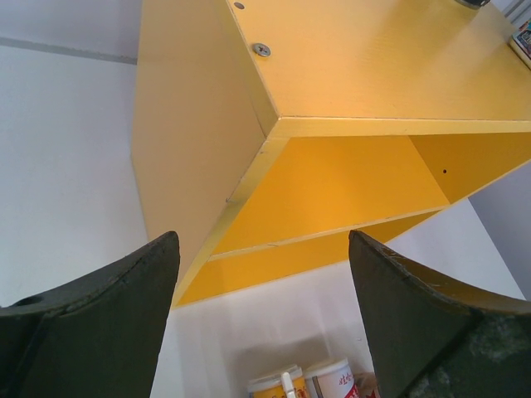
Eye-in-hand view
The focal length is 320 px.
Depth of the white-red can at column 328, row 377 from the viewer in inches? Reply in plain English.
It's 14.6 in away.

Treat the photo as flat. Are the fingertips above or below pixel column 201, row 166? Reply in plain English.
The fingertips appear below pixel column 201, row 166 in the photo.

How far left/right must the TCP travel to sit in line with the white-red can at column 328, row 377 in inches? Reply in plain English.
About 2.9 in to the right, I think.

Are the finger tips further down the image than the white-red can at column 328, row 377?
No.

